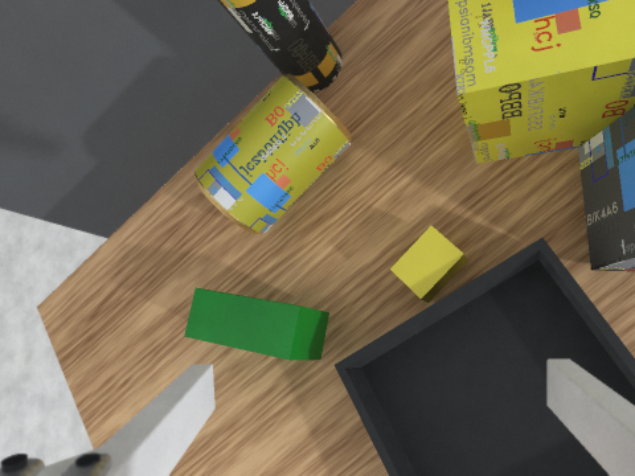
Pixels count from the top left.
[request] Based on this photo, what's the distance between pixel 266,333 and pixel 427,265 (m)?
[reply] about 0.122 meters
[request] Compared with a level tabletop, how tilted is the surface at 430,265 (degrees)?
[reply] about 0°
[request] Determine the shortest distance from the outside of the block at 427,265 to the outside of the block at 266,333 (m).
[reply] about 0.063 meters
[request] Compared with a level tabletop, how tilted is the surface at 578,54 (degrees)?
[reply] about 0°
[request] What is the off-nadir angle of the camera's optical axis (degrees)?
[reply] about 27°
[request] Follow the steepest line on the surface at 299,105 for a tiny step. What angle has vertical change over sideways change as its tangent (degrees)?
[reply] about 18°
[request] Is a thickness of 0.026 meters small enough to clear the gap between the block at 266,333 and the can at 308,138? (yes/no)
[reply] yes
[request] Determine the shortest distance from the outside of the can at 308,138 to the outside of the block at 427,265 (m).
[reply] about 0.094 meters
